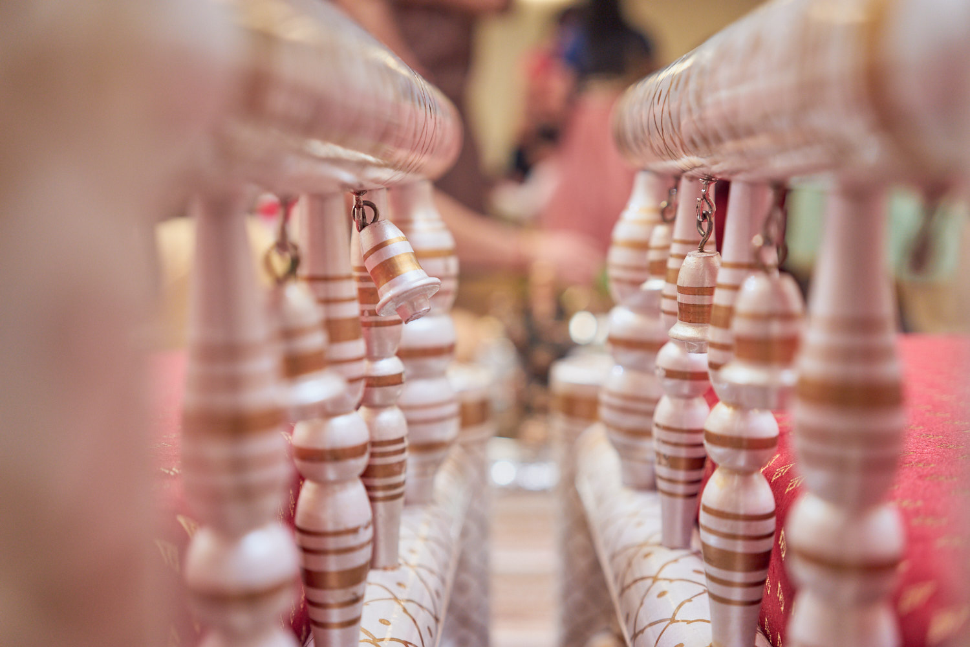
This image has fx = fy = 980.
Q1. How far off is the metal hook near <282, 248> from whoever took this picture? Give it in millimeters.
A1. 355 millimeters

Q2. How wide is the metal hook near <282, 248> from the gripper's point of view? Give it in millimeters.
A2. 11 millimeters

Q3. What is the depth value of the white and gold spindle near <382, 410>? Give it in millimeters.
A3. 517 millimeters

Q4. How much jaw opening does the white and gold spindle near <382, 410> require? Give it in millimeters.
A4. 21 millimeters

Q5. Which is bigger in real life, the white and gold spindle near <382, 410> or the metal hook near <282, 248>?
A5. the white and gold spindle

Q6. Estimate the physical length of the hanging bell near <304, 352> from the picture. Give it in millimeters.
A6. 50 millimeters

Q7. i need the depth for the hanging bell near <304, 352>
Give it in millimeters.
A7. 350 millimeters

